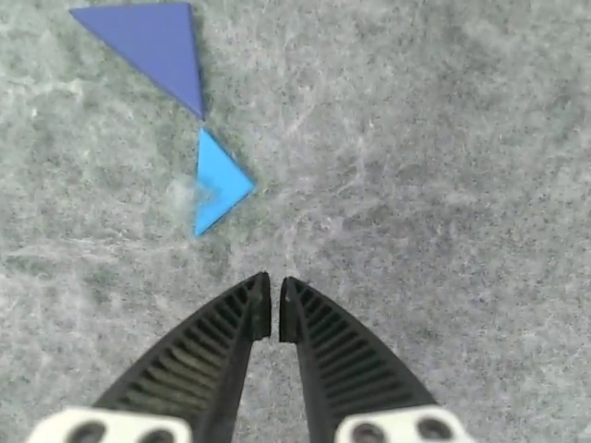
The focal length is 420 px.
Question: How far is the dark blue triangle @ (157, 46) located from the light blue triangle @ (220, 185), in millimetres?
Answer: around 63 mm

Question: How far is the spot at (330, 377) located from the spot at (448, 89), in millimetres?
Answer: around 157 mm

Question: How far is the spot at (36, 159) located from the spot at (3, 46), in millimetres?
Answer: around 50 mm

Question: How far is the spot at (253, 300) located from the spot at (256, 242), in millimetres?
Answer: around 71 mm

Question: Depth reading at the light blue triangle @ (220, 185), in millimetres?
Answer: around 182 mm

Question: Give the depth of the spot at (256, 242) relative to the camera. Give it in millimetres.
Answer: around 190 mm

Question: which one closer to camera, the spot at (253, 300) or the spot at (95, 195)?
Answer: the spot at (253, 300)

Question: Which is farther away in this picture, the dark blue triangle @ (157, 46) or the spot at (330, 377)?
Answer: the dark blue triangle @ (157, 46)

